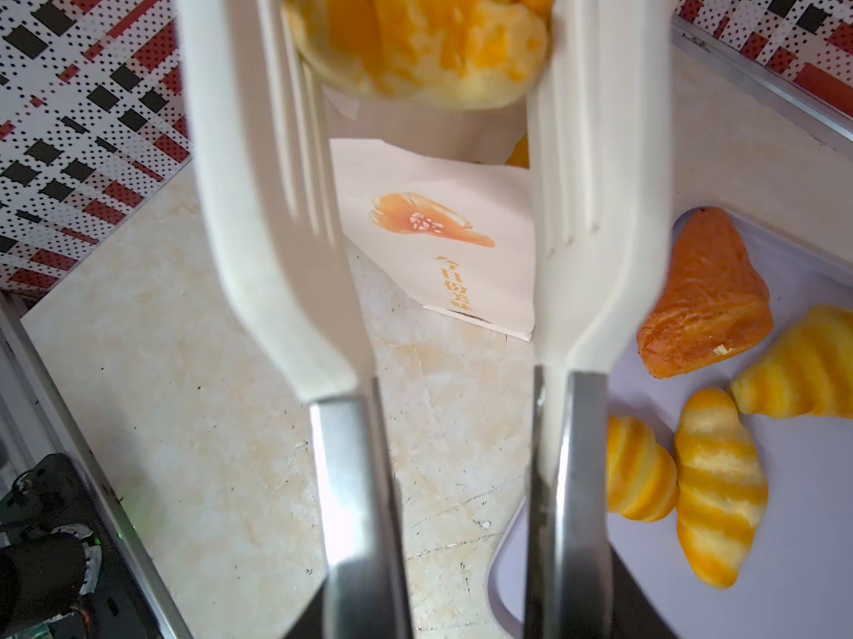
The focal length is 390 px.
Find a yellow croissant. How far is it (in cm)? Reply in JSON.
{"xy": [836, 367], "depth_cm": 28.5}
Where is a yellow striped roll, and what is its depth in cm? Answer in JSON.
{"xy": [723, 484], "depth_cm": 28.3}
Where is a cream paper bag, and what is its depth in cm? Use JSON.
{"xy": [438, 218], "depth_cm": 15.9}
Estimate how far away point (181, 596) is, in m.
0.350
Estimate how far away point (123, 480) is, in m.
0.382
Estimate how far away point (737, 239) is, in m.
0.327
